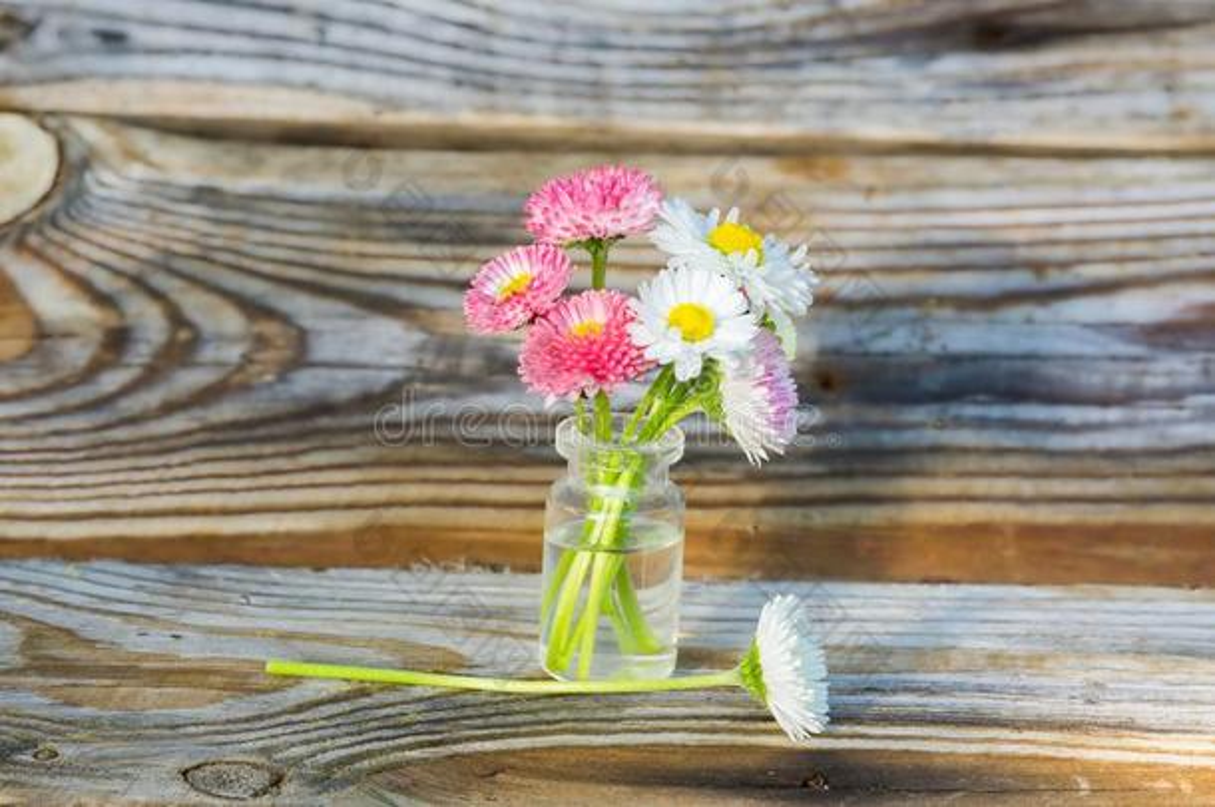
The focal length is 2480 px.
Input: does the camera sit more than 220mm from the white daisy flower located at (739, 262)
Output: Yes.
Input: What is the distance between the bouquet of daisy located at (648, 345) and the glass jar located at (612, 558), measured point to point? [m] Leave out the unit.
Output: 0.055
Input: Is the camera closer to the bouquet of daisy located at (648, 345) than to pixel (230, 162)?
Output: Yes.
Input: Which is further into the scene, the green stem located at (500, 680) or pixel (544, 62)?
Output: pixel (544, 62)
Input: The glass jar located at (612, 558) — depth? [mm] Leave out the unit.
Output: 506
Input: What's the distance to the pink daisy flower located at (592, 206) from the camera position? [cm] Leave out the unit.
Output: 48.1
